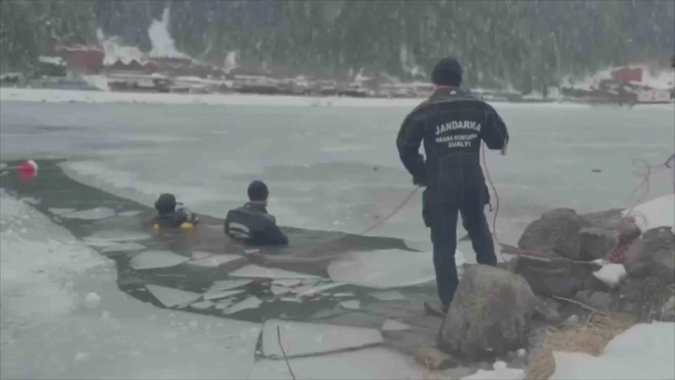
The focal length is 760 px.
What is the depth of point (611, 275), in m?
4.395
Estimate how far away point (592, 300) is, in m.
4.047
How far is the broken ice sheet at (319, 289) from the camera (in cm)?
449.2
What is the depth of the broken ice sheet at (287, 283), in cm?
463.7
